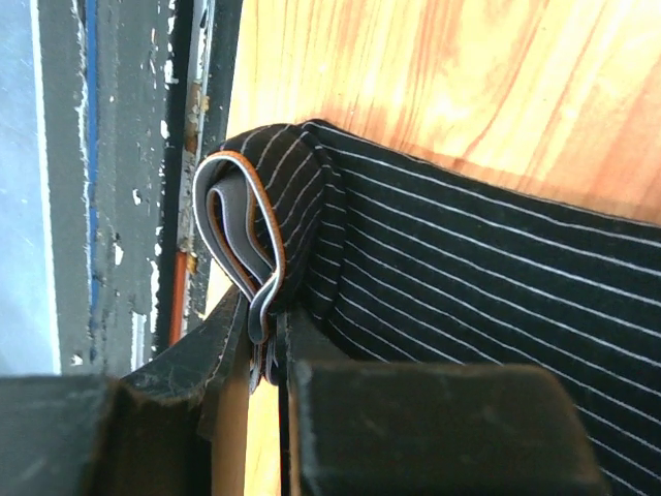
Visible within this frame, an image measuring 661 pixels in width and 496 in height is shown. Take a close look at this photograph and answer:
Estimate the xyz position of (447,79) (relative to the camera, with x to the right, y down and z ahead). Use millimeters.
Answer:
(29, -42, 112)

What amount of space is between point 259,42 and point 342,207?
0.063 metres

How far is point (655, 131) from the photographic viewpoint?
3.62 inches

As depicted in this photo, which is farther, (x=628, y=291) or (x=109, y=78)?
(x=109, y=78)

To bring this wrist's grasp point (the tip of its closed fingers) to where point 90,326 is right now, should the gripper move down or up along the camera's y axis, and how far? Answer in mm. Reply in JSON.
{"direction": "down", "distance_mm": 33}

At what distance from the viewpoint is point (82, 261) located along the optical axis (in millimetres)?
258

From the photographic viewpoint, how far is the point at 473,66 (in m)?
0.108

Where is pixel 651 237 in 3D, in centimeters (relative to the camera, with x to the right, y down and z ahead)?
(6.3, -0.2, 9.4)

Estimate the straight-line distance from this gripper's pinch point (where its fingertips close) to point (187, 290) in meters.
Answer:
0.098

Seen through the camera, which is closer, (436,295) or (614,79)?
(614,79)

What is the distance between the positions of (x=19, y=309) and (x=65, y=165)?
0.195m

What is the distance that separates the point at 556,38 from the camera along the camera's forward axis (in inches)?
3.84

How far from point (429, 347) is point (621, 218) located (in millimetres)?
56

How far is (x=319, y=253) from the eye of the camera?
135 mm

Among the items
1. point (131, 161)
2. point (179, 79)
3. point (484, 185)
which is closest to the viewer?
point (484, 185)

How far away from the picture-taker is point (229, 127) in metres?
0.161

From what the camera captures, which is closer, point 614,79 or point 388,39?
point 614,79

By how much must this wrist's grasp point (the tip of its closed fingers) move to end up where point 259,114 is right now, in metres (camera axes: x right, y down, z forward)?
(-0.003, -0.063, 0.003)

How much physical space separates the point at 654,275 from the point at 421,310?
52mm

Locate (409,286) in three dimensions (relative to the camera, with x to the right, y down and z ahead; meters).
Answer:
(0.022, 0.011, 0.127)

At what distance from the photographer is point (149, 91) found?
0.609 feet

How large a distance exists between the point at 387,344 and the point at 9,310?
0.398 metres

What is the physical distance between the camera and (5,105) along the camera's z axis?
279 millimetres

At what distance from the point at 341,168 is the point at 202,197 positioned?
0.042m

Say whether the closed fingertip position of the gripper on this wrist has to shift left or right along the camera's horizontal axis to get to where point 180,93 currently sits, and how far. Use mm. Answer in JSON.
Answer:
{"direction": "left", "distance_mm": 43}

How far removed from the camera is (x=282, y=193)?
0.365 ft

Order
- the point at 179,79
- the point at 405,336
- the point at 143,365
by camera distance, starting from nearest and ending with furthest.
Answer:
the point at 143,365, the point at 405,336, the point at 179,79
